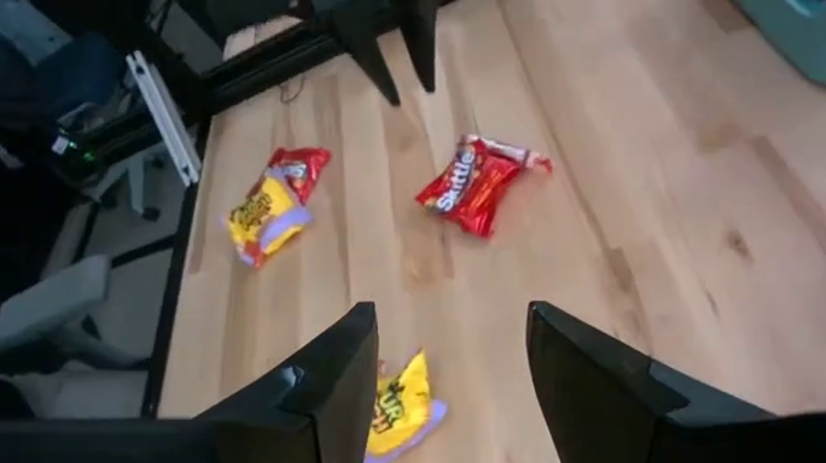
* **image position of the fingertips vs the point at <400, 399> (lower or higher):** Higher.
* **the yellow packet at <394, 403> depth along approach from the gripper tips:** 129 millimeters.
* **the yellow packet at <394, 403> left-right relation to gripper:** Left.
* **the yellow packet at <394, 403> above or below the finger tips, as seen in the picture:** Below.
